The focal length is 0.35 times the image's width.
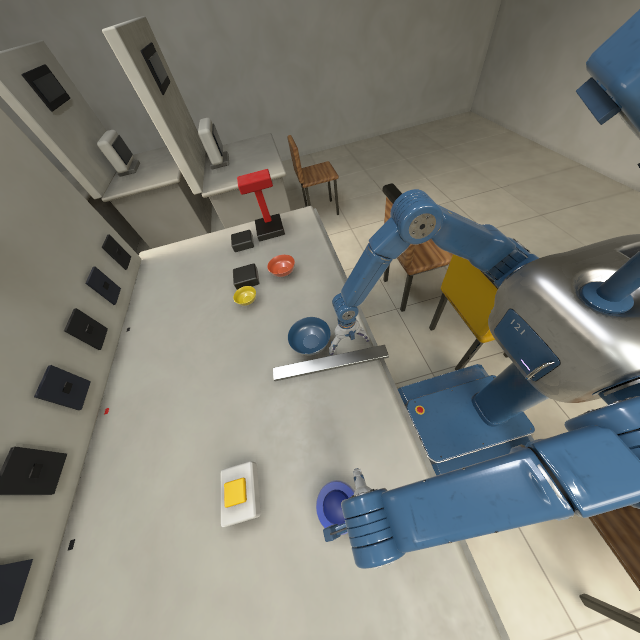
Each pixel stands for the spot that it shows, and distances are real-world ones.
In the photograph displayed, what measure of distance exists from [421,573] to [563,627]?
1.132m

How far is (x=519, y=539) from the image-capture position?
47.91 inches

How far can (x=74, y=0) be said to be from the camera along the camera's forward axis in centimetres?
249.6

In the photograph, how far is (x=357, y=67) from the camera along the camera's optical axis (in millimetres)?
3398

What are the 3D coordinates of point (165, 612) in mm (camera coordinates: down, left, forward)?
(737, 390, 626)

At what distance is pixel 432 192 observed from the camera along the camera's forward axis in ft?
9.778

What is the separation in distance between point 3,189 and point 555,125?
4.915 m

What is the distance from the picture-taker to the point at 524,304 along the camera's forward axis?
0.573 metres

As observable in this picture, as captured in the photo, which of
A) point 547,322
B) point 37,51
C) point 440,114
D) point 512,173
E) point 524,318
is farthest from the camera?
point 440,114

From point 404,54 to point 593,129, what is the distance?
250.4cm

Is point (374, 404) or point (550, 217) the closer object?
point (374, 404)

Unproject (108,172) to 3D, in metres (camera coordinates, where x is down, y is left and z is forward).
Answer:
(-1.523, 2.184, 2.565)

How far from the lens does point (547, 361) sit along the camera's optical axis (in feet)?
1.812

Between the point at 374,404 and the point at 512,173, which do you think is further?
the point at 512,173

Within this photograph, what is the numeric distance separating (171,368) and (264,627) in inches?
33.43

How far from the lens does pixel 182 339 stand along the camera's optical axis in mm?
1121

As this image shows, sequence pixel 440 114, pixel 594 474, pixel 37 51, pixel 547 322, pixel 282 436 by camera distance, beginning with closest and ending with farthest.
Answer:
pixel 594 474 < pixel 547 322 < pixel 282 436 < pixel 37 51 < pixel 440 114

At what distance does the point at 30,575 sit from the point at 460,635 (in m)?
1.070

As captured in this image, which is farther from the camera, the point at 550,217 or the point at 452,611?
the point at 550,217

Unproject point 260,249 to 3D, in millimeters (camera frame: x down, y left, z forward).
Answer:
(-402, 339, 1417)

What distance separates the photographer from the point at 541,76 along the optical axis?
3032mm

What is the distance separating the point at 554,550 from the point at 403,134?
4.974 m

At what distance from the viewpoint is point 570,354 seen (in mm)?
500
